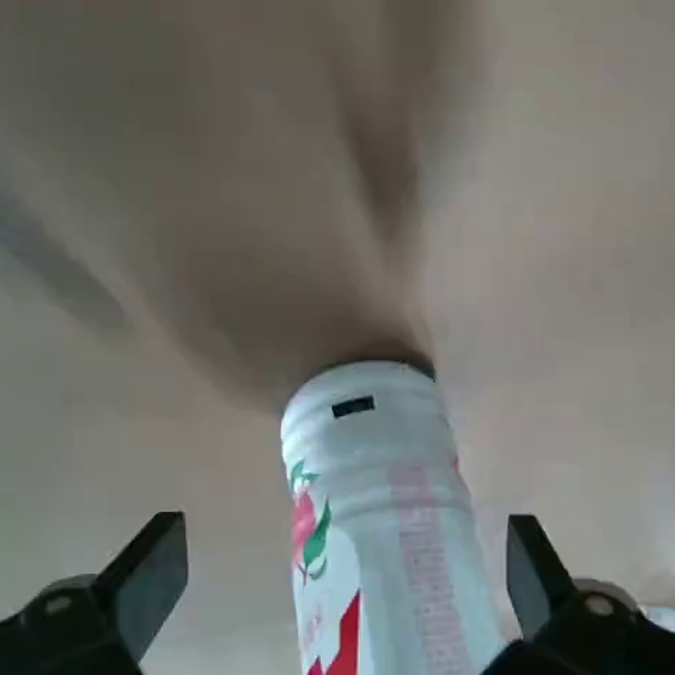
On which side, left or right, of the fingers is the bottle seen at (386, 533)? Return JSON.
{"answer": "right"}
